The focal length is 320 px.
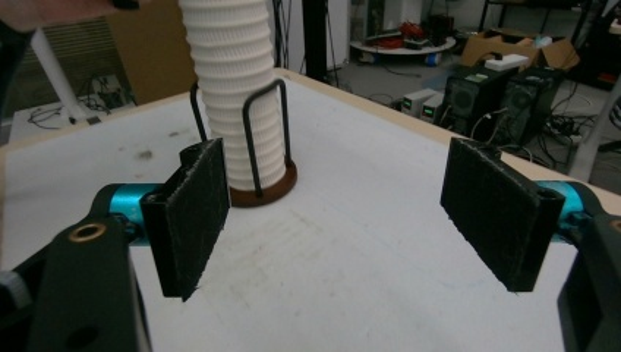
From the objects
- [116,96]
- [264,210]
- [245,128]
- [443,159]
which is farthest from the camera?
[116,96]

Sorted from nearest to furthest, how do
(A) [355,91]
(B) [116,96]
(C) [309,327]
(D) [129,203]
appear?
(D) [129,203]
(C) [309,327]
(B) [116,96]
(A) [355,91]

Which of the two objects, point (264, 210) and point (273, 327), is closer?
point (273, 327)

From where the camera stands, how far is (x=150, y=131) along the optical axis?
52.8 cm

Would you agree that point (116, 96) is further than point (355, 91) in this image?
No

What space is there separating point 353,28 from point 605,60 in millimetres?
1873

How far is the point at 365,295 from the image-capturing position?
0.264m

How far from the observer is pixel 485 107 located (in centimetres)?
152.4

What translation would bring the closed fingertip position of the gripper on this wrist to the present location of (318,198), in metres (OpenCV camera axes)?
(0.000, 0.020, 0.255)

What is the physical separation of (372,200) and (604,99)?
2.541 m

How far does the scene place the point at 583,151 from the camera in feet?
4.598

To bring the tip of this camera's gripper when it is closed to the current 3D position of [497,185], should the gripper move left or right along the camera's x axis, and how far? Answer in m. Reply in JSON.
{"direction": "right", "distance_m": 0.041}

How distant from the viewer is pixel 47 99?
2.181 metres

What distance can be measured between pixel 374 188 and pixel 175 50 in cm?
175.5

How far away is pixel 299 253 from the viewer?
303 mm

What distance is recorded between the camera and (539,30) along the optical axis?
8.771ft

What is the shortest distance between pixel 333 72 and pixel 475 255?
2405 millimetres

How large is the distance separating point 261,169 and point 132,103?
210.5 centimetres

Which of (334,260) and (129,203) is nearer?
(129,203)

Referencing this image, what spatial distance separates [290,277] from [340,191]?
13.0 centimetres

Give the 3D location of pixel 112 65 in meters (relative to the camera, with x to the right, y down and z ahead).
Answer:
(-1.334, -0.741, 2.124)

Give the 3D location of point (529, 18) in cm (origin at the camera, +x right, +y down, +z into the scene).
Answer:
(187.1, -134.2, 269.8)

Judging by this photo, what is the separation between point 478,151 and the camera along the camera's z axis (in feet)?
0.309

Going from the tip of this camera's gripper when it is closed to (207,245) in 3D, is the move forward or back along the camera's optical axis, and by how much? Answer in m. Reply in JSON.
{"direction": "back", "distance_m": 0.018}

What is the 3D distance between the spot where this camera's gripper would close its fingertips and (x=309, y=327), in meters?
0.171

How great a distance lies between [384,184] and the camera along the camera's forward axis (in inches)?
15.14

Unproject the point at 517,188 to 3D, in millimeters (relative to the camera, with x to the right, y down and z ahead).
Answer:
(50, 3, 76)
